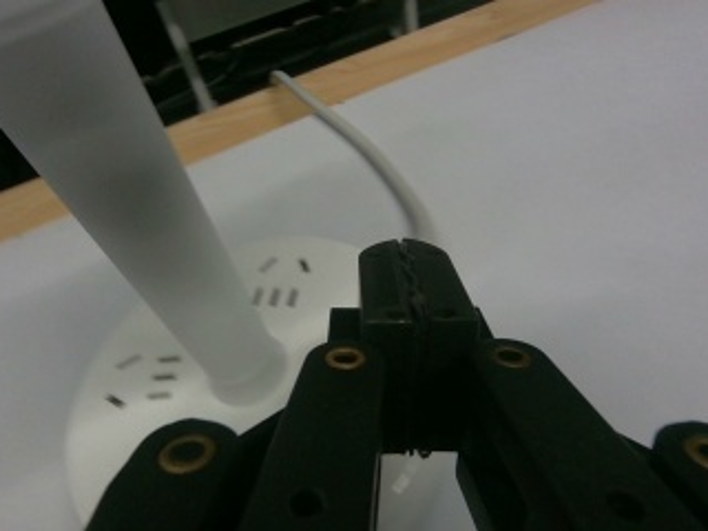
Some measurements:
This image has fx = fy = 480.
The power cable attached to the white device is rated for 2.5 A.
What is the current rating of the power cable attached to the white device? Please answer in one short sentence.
The power cable is rated for 2.5 A.
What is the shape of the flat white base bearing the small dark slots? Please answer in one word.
Round
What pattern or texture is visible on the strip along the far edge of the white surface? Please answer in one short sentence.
The strip has a light wood-grain texture.
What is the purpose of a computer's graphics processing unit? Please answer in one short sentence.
A graphics processing unit renders images and performs many calculations in parallel.
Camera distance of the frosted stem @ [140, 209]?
0.090 m
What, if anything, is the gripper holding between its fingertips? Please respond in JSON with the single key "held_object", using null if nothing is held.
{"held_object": null}
